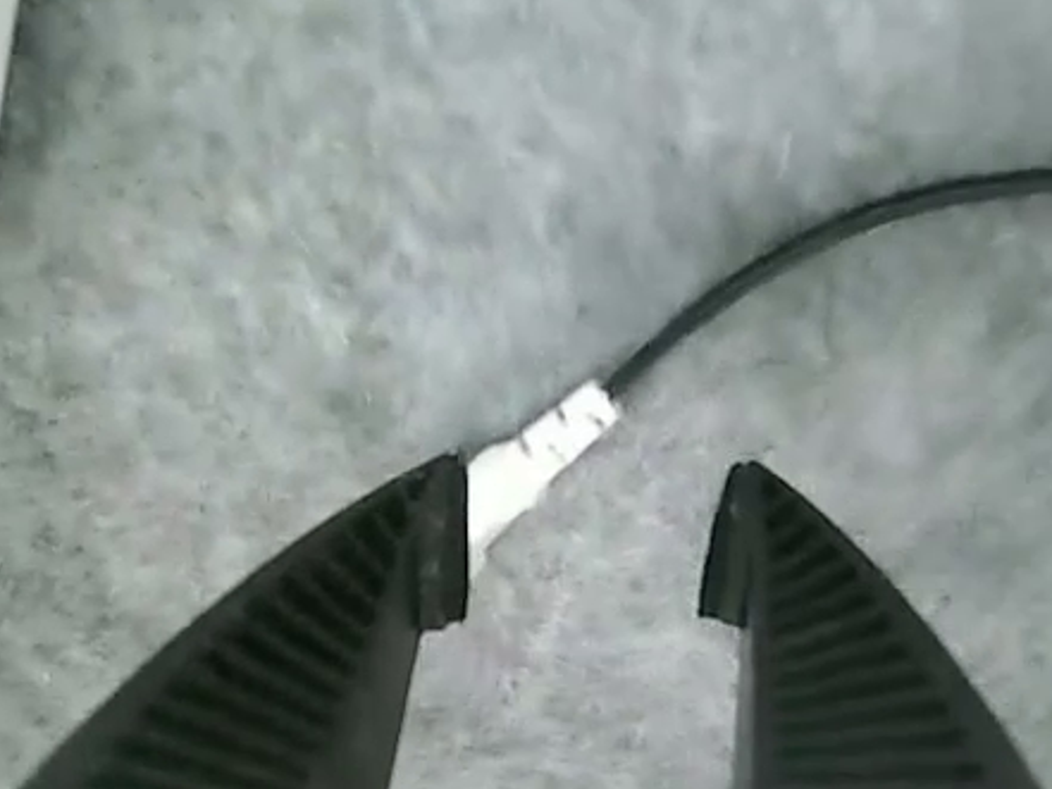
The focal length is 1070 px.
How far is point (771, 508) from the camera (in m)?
0.122
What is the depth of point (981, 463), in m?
0.173
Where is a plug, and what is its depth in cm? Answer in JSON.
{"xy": [540, 442], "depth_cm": 17.0}
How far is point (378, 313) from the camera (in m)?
0.163
